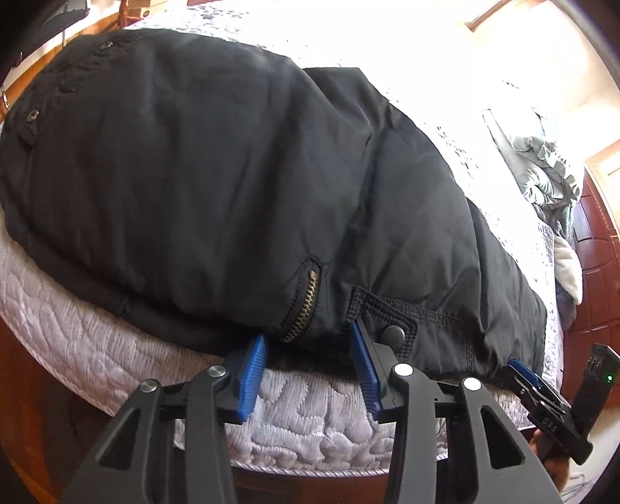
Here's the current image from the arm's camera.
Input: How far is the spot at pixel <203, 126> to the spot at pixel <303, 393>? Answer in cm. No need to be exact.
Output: It's about 16 centimetres.
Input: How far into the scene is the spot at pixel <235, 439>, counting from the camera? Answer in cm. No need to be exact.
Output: The spot at pixel <235, 439> sits about 11 centimetres away.
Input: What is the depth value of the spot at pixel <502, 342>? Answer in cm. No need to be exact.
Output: 19 centimetres, roughly.
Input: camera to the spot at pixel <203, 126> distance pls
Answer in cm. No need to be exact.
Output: About 10 centimetres.
